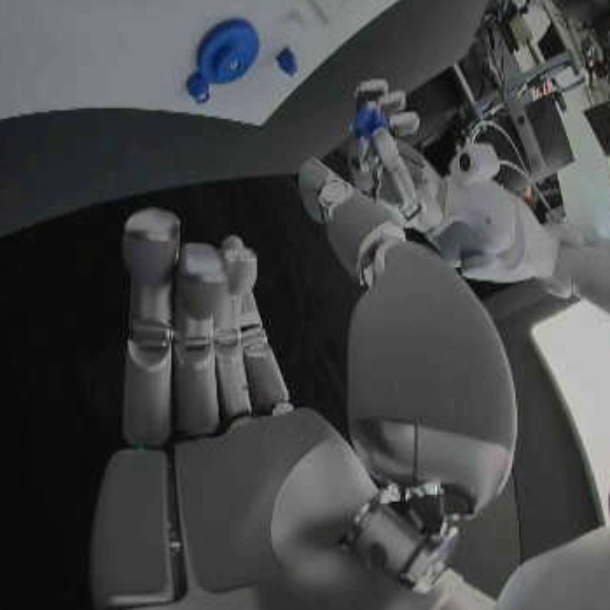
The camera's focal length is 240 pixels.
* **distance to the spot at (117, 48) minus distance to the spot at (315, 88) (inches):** -8.7
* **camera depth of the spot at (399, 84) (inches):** 17.7
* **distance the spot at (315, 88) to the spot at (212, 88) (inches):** 7.5
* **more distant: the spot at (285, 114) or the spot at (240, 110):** spot at (285, 114)
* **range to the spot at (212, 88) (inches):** 7.7
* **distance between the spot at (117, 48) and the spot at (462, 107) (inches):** 62.8
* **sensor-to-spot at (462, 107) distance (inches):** 39.6
